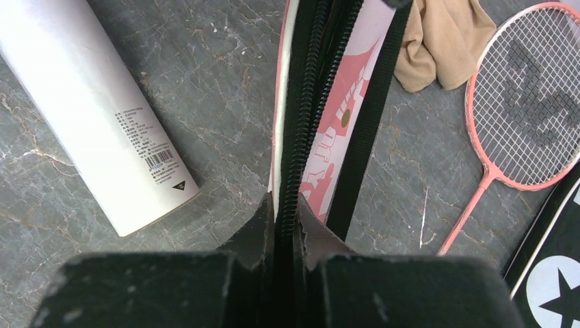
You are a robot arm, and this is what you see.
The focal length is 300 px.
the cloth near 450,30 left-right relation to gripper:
right
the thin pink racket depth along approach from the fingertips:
21.2 cm
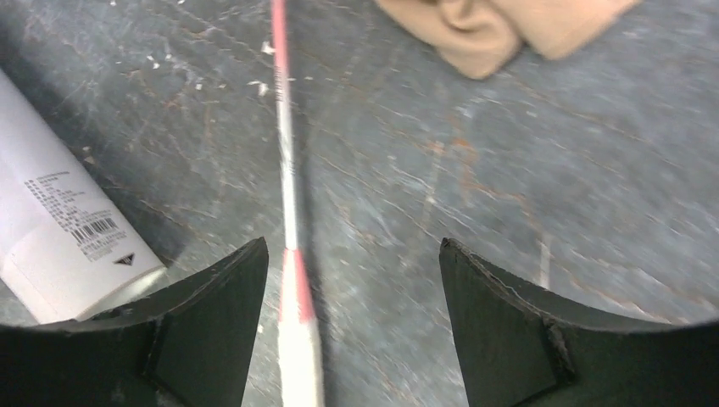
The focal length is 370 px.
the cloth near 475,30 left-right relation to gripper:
right
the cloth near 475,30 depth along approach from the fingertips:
11.8 cm
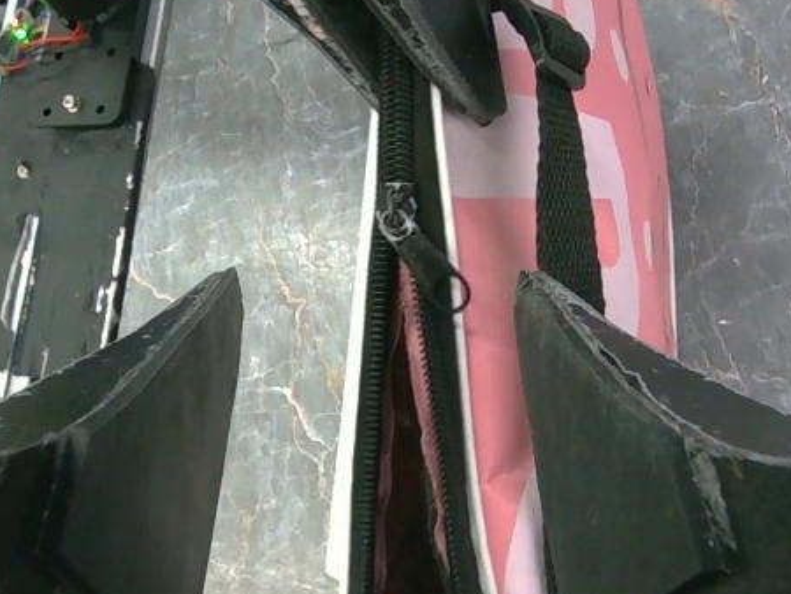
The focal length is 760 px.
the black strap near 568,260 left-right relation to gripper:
right
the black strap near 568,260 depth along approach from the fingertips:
1.7 cm
